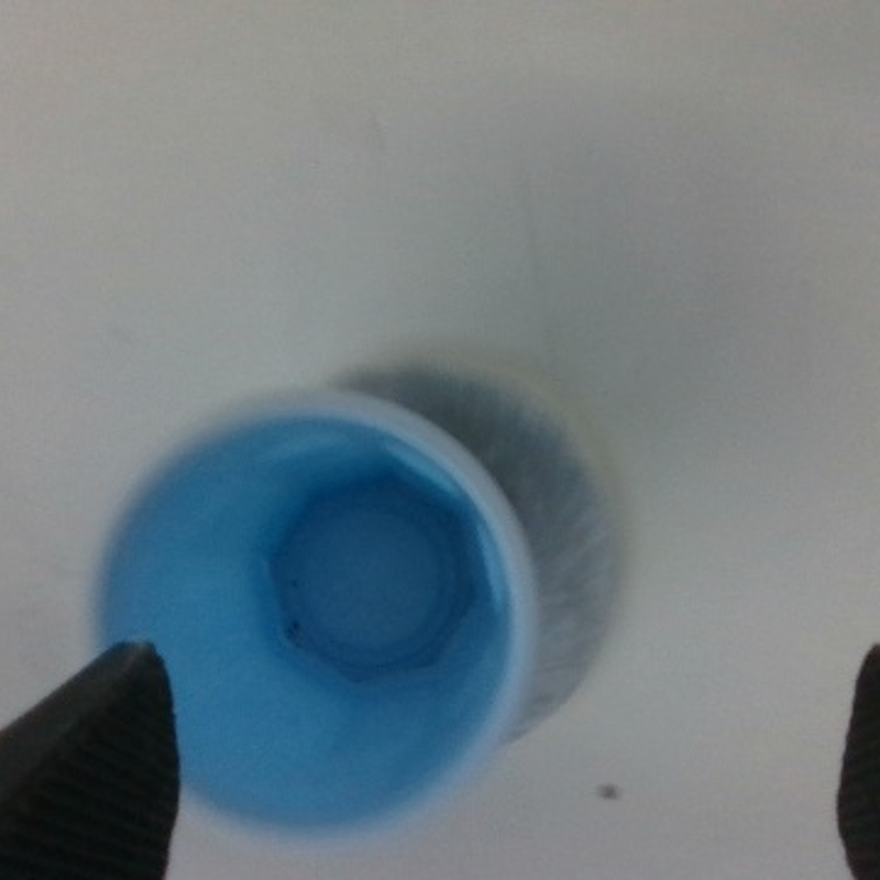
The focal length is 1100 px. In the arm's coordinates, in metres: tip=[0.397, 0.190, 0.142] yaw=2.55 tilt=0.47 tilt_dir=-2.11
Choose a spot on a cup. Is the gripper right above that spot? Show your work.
Cup: pixel (341, 583)
Where the gripper would land: (491, 654)
Offset right in the image ≈ -0.034 m
Offset up in the image ≈ 0.016 m
Image right, in the arm's axes = (cos(yaw), sin(yaw)) = (cos(2.55), sin(2.55)) = (-0.830, 0.558)
Image up, in the arm's axes = (-sin(yaw), cos(yaw)) = (-0.558, -0.830)
Move = offset right × image right + offset up × image up = -0.034 × (-0.830, 0.558) + 0.016 × (-0.558, -0.830) = (0.019, -0.032) m
New position = tip + move = (0.397, 0.190) + (0.019, -0.032) = (0.416, 0.158) m
Length of the move = √(0.019² + (-0.032)²) = 0.037 m
Lined up (within 0.02 m)? 0.037 ≥ 0.02, so no
